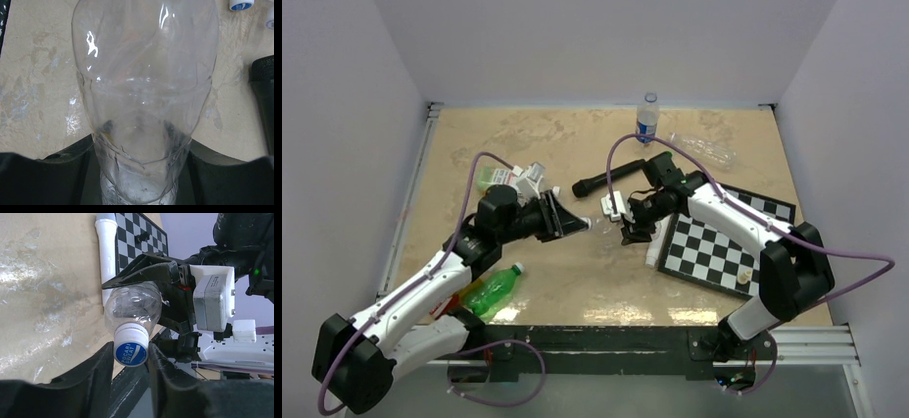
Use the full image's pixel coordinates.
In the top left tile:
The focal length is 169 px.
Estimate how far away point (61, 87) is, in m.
0.238
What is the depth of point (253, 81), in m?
0.242
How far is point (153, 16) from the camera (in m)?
0.243
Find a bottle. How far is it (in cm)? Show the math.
Position in the image: (145, 85)
Opposite edges: (83, 102), (205, 102)
Apparent size = 205 - 83 = 122 px
Real size: about 18.3 cm
Distance from the camera = focal length * real size / apparent size = 169 * 18.3 / 122 = 25.4 cm
